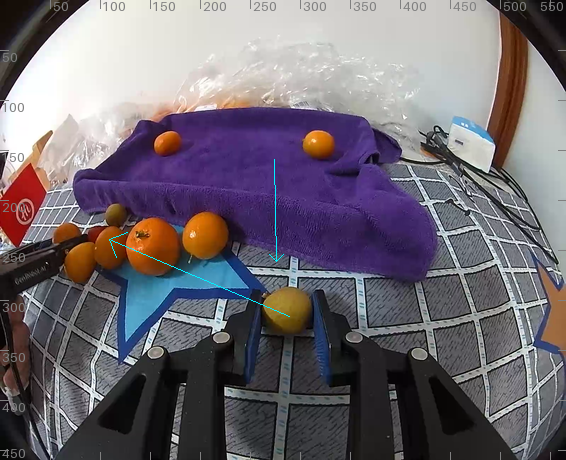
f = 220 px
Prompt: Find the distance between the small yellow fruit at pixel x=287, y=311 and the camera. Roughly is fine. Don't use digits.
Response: Ten centimetres.

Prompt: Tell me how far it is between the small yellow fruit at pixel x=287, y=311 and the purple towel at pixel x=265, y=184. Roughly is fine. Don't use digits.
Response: Thirteen centimetres.

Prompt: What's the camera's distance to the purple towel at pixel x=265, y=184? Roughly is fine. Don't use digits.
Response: Nineteen centimetres.

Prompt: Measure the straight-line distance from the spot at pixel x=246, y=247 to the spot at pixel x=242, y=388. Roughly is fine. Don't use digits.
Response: Nine centimetres.

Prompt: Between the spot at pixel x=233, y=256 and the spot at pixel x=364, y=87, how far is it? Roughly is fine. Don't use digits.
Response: Thirty-five centimetres.

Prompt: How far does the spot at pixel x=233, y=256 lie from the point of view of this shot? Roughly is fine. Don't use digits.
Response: Fifteen centimetres.

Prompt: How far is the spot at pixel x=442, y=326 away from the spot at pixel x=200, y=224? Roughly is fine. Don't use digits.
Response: Seventeen centimetres.

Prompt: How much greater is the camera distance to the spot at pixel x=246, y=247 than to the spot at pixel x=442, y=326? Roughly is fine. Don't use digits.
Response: Five centimetres.

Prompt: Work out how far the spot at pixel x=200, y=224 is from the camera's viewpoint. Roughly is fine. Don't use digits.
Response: Thirteen centimetres.

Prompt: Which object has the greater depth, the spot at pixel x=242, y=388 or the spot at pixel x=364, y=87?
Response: The spot at pixel x=364, y=87.

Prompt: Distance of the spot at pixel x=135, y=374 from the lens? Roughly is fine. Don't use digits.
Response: Five centimetres.

